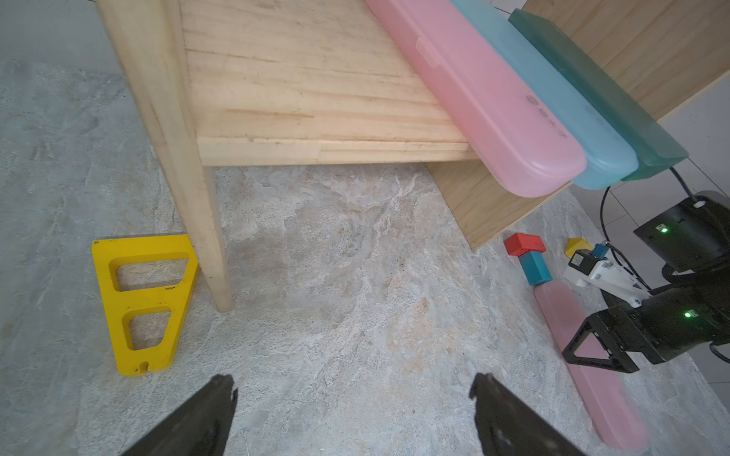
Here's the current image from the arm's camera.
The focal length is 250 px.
If you measured the yellow block at (x=112, y=252) with a tape, what would you get along its longest side? I need it in cm. 12.4
Which is closer to the camera if you compare the pink case at (x=533, y=157) and the blue block at (x=538, y=276)? pink case
Who's closer to the camera, the red block at (x=521, y=243) or the yellow block at (x=112, y=252)? yellow block
